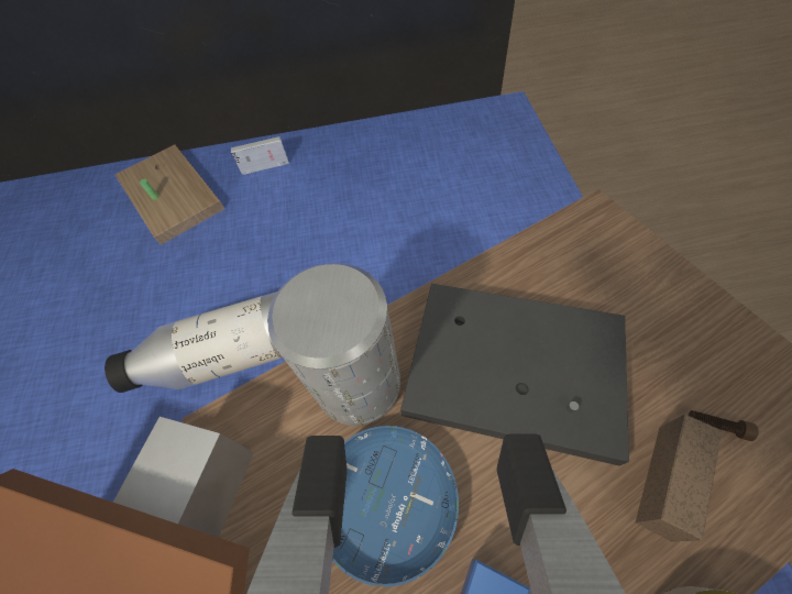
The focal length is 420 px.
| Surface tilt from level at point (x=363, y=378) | 90 deg |
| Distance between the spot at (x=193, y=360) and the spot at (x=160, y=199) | 9 inches |
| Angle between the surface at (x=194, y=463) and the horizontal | 0 deg |
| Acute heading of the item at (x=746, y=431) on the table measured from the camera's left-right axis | 19 deg |
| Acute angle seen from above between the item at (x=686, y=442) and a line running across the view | 61 deg |
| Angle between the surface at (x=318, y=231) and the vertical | 90 deg |
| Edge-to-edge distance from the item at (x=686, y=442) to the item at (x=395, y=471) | 4 inches |
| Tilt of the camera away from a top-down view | 31 deg |
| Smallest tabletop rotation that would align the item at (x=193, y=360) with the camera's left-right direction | 17 deg |
